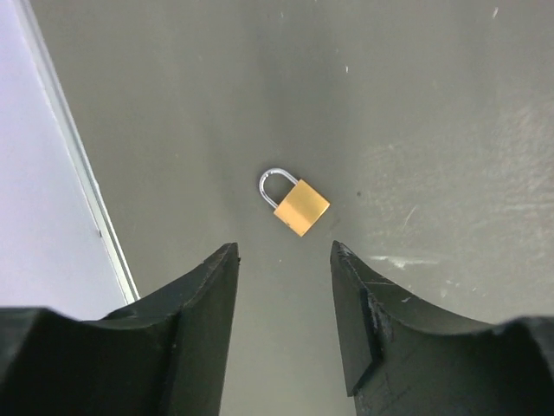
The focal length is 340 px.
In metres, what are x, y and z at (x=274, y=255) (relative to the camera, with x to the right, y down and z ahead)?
(-0.006, 0.041, 0.298)

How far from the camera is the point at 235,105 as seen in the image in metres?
0.276

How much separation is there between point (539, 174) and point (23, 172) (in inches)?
16.93

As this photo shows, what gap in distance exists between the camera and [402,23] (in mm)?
242

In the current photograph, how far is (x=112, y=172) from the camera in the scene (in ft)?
1.013

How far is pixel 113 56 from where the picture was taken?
28.6cm

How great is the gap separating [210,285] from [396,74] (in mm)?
222

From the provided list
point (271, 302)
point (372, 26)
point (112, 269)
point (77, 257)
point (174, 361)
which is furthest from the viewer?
point (112, 269)

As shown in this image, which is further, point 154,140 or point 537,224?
point 154,140

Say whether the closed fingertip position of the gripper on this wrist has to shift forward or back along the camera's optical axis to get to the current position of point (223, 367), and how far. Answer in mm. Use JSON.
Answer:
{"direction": "back", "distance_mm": 33}

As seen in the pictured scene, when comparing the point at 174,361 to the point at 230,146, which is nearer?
the point at 174,361

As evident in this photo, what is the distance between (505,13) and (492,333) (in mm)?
275

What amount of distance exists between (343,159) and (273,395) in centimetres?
23.9

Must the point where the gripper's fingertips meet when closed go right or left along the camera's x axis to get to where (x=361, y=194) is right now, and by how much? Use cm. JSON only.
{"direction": "right", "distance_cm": 6.3}

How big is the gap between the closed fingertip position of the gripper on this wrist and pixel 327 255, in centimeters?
14.6

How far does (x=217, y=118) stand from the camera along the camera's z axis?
281 mm

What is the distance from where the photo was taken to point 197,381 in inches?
3.30

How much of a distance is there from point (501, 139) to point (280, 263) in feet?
0.647

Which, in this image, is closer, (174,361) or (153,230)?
(174,361)

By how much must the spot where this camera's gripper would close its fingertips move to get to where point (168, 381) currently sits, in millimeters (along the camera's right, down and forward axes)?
(-23, 14, -85)

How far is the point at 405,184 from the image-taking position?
0.265m

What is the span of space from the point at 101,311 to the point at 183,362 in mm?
329

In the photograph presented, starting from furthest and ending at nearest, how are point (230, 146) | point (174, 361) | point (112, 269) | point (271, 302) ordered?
1. point (112, 269)
2. point (271, 302)
3. point (230, 146)
4. point (174, 361)

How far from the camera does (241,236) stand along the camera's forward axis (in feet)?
0.982

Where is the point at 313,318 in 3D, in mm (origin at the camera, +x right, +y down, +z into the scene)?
(29, 99, 304)

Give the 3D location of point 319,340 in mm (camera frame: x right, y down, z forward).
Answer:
(35, 120, 308)

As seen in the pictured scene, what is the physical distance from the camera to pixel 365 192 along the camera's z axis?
272 millimetres
